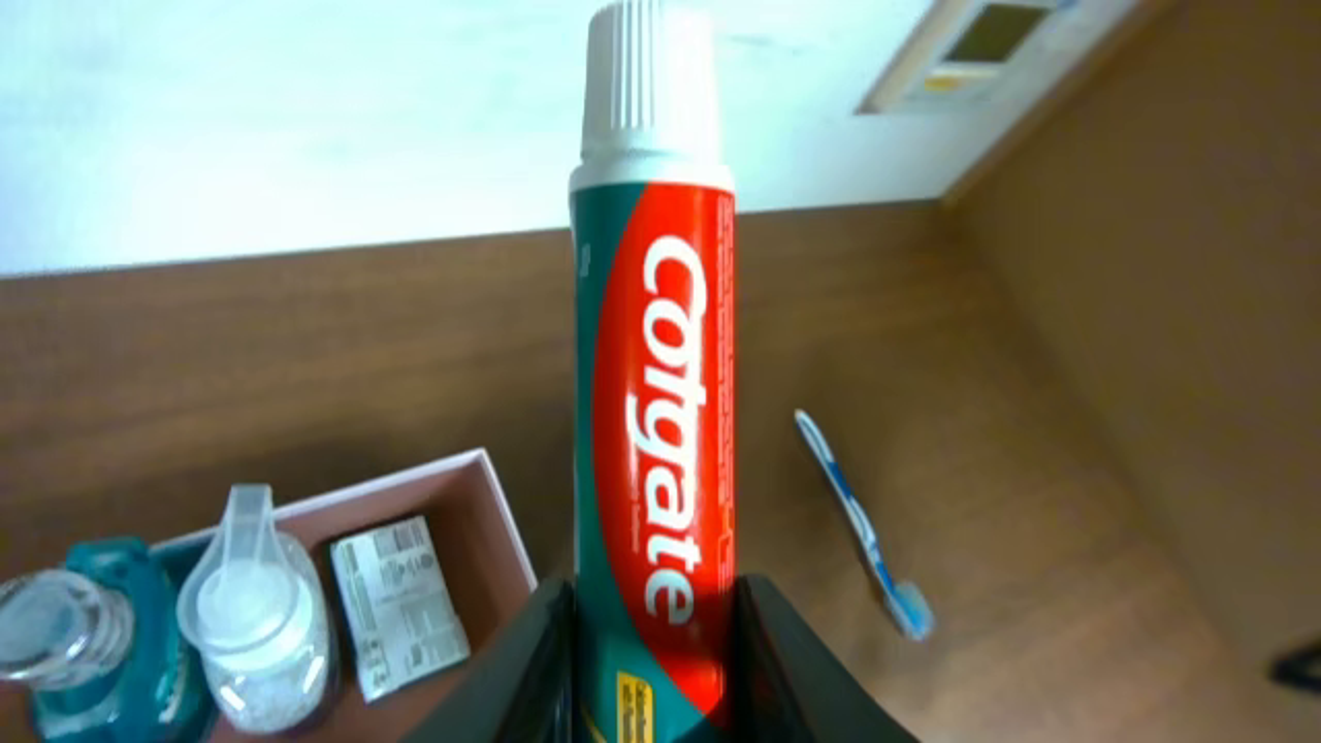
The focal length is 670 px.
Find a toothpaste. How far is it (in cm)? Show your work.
Position in the image: (653, 184)
Edges: (576, 371), (733, 371)
Span in the image = 733 - 576 = 157 px
True span ≈ 2.1 cm
Distance = focal length · true span / span in the image = 670 · 2.1 / 157 = 9.0 cm
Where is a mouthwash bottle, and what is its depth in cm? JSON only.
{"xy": [98, 653], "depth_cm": 21.7}
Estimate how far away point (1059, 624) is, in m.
0.546
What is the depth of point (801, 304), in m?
0.625
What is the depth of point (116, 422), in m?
0.388
